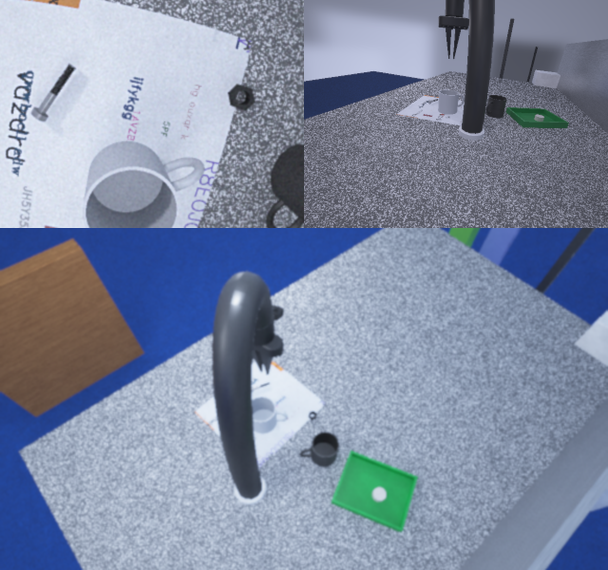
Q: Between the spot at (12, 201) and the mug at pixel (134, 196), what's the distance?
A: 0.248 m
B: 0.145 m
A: B
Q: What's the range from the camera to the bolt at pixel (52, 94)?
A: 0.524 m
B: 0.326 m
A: B
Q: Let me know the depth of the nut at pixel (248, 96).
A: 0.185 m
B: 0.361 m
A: B
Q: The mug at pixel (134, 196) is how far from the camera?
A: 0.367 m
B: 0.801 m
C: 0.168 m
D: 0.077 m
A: A
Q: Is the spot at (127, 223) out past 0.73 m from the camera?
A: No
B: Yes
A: A
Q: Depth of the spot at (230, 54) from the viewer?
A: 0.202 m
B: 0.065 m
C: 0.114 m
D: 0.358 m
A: D
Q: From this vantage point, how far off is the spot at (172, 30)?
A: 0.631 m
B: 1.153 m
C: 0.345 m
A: C
